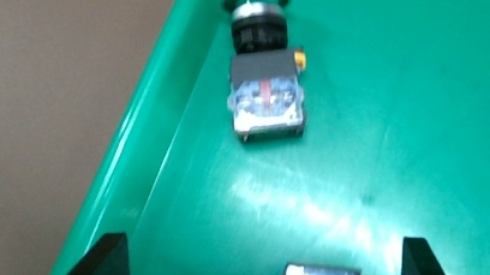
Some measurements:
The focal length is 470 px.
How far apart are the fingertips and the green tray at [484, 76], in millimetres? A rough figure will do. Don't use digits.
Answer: one hundred sixty-one millimetres
